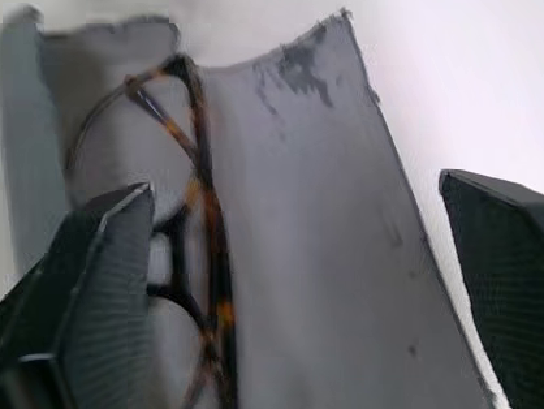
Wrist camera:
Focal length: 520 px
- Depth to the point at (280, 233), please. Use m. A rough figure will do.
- It's roughly 0.17 metres from the lens.
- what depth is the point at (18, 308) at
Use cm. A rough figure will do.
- 6 centimetres.
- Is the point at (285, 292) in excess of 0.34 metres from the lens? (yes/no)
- no
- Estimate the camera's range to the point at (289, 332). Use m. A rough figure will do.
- It's roughly 0.16 metres from the lens.
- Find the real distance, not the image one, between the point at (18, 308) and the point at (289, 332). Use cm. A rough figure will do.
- 11 centimetres or so.
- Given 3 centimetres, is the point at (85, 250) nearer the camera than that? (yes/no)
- no
